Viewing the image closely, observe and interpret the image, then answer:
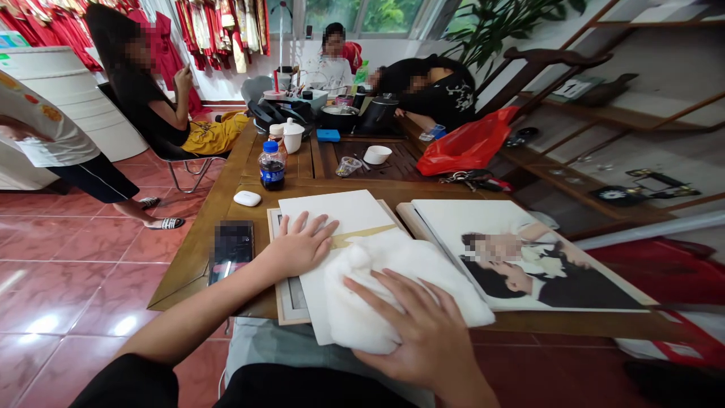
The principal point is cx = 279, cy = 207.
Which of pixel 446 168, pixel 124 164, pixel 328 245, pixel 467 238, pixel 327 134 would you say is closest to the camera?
pixel 328 245

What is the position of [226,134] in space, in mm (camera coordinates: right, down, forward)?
(-317, -580, 1078)

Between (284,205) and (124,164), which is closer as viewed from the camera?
(284,205)

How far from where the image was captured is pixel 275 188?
47.6cm

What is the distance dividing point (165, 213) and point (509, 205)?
1.64m

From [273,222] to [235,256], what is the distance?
0.11 meters

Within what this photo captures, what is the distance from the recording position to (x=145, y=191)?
1586mm

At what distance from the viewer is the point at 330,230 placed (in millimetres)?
317

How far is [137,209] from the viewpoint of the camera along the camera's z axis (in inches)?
45.97

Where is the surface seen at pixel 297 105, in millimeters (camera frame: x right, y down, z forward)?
(72, -549, 732)

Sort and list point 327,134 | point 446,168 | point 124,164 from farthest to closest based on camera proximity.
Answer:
1. point 124,164
2. point 327,134
3. point 446,168

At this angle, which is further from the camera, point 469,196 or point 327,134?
point 327,134

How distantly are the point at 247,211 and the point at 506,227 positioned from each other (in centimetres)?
52.4

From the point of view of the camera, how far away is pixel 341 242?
31.2 cm

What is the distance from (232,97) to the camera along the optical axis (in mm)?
3022

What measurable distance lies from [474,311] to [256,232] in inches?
13.54

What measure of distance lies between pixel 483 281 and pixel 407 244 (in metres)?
0.13

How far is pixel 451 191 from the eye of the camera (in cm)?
50.0

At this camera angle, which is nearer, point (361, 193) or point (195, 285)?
point (195, 285)

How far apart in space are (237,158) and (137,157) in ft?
7.40

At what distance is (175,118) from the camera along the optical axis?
0.93 meters

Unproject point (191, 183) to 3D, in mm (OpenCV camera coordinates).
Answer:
(-844, -319, 1736)

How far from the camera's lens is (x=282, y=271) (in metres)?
0.25
